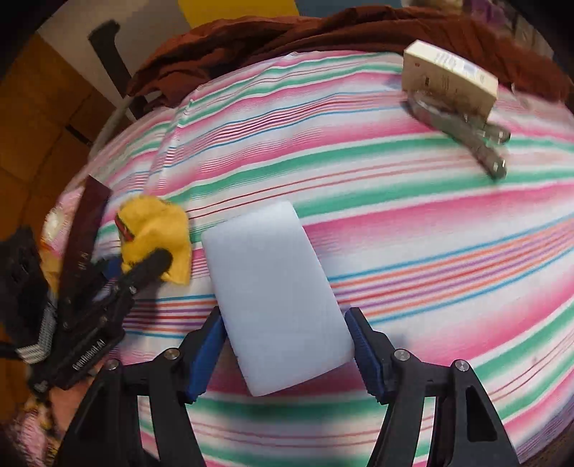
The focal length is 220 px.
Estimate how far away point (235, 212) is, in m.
0.183
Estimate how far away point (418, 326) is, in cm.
11.5
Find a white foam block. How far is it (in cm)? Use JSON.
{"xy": [287, 333], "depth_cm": 10.3}
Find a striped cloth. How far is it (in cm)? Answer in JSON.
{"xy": [457, 263], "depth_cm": 11.8}
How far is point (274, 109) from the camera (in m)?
0.209
